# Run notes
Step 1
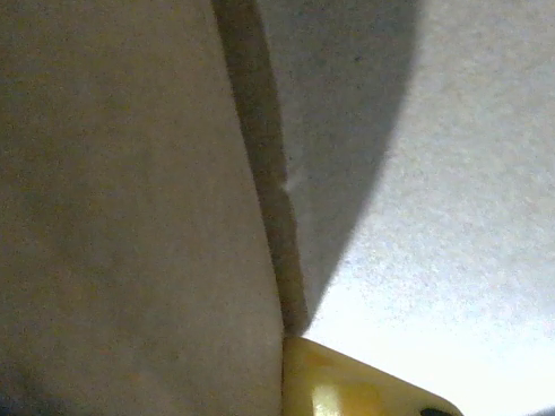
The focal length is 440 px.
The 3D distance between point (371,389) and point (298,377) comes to 12 millimeters.
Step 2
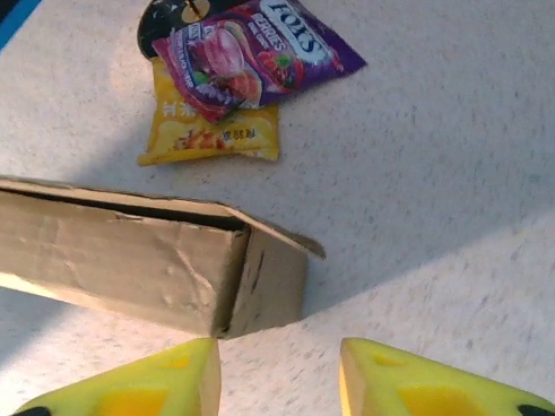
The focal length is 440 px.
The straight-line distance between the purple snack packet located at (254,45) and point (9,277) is 284 millimeters.
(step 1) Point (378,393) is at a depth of 69 millimeters.
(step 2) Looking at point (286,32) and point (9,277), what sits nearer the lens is point (9,277).
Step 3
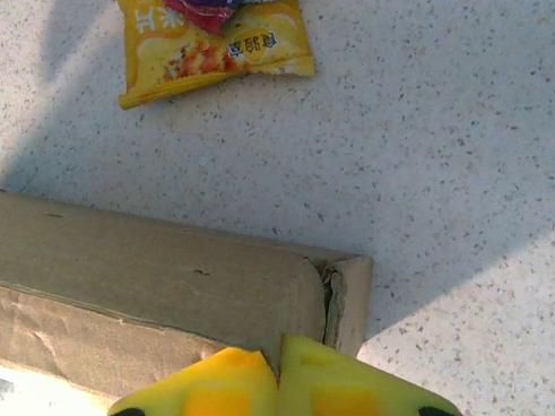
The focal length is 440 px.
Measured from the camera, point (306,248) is 263 millimeters away.
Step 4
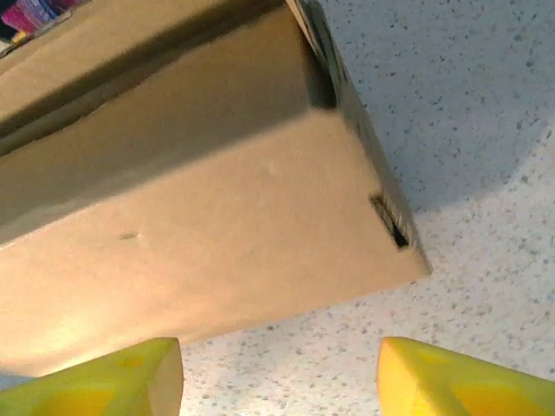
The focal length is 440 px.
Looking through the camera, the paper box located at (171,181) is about 144 millimeters away.
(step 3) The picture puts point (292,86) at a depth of 291 millimeters.
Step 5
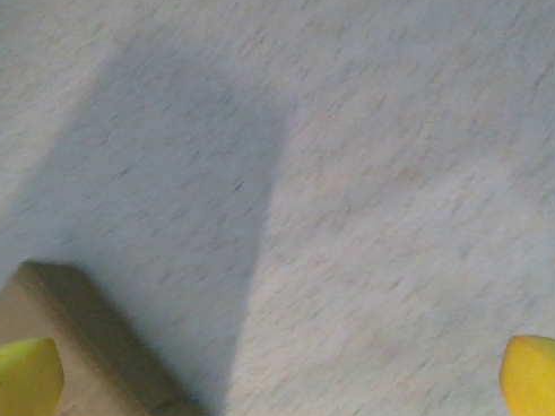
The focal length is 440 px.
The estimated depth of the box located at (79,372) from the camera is 266 millimeters.
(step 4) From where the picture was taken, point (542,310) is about 245 millimeters away.
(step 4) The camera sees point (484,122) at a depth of 262 millimeters.
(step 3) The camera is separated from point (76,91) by 353 millimeters.
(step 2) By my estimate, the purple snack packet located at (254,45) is 401 millimeters from the camera.
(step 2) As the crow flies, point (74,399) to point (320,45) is 388 millimeters.
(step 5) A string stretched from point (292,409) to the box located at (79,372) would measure 130 millimeters.
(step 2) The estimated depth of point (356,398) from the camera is 78 millimeters.
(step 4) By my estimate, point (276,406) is 294 millimeters from the camera.
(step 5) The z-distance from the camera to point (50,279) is 304 millimeters.
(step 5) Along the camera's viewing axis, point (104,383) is 261 millimeters out.
